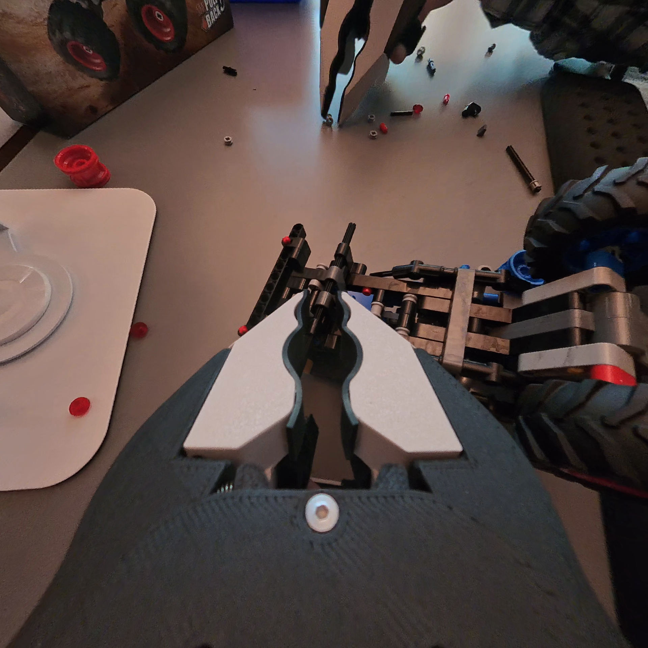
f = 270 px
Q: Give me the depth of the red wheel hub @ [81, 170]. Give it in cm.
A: Around 22.5cm.
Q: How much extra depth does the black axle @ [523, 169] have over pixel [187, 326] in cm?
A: Close to 6.7cm.
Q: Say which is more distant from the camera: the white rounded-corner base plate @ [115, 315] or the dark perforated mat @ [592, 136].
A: The dark perforated mat is the more distant one.
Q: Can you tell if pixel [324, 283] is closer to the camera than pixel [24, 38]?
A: Yep
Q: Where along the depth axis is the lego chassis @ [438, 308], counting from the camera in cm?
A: Close to 13.3cm.
